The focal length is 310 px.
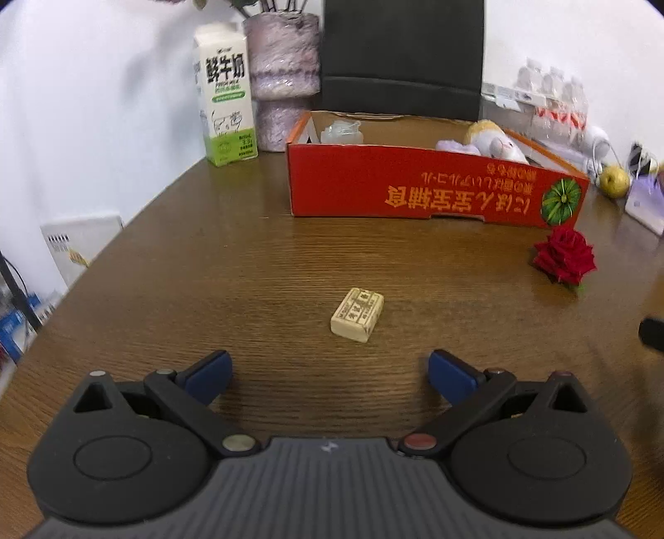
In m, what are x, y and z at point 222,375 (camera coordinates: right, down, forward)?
(-0.048, 0.044, 0.127)

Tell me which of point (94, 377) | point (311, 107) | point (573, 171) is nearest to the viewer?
point (94, 377)

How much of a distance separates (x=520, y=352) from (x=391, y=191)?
17.4 centimetres

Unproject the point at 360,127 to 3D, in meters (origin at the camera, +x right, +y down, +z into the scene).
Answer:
(0.045, -0.229, 0.435)

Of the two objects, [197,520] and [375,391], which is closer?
[197,520]

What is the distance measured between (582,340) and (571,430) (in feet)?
0.526

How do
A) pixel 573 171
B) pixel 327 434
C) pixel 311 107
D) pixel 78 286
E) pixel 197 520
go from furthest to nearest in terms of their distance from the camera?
pixel 311 107 > pixel 573 171 > pixel 78 286 > pixel 327 434 > pixel 197 520

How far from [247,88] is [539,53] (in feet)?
1.915

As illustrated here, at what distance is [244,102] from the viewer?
401 mm

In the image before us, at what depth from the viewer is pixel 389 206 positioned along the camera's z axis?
276mm

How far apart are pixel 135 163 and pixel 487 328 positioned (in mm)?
769

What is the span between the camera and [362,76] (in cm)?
40.1

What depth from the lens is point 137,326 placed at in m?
0.177

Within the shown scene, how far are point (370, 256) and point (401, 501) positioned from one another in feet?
0.668

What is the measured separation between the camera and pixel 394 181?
259 millimetres

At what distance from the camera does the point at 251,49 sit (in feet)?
1.204

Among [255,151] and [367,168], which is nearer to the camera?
[367,168]

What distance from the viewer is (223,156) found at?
0.432 m

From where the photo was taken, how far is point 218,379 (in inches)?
4.85

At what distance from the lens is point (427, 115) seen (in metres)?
0.424

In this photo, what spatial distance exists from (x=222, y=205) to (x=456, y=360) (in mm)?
287

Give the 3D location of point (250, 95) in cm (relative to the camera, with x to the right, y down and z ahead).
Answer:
(-12.3, -27.5, 40.1)

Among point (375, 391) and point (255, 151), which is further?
point (255, 151)
